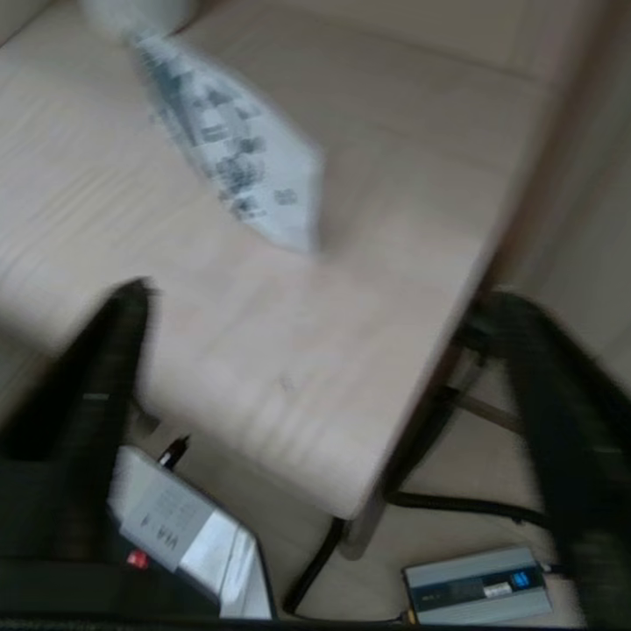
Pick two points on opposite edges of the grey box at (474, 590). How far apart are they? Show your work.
Real size ≈ 23.8 cm
Edges: (409, 604), (544, 577)
Size in pixels = sqrt((544 - 409)^2 + (604 - 577)^2) = 138 px
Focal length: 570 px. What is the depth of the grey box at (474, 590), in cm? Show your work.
Depth = focal length * real size / size in pixels = 570 * 23.8 / 138 = 98.3 cm
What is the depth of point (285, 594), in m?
1.05
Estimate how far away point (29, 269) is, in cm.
41.2
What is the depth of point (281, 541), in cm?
109.9
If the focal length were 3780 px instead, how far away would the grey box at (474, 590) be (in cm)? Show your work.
Depth = focal length * real size / size in pixels = 3780 * 23.8 / 138 = 651.9 cm
